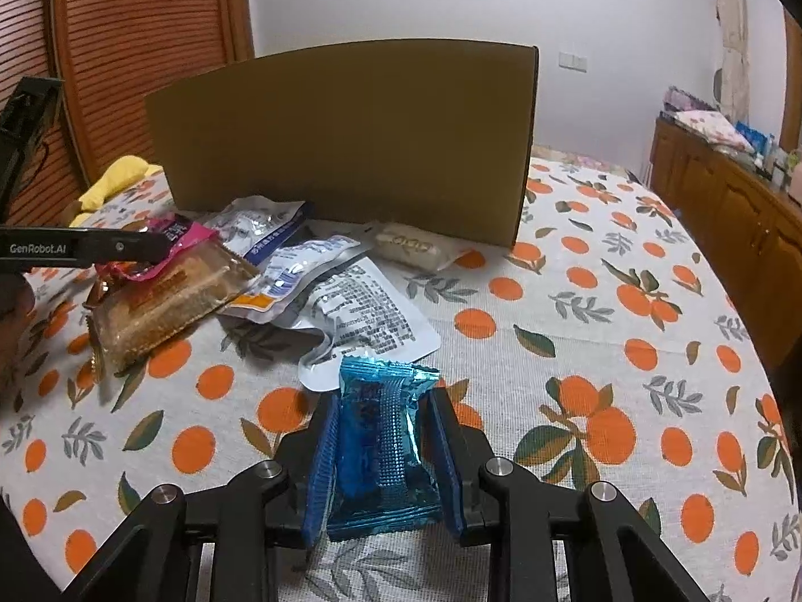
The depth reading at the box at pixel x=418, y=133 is 17 centimetres.
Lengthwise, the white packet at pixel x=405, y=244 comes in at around 5 centimetres.
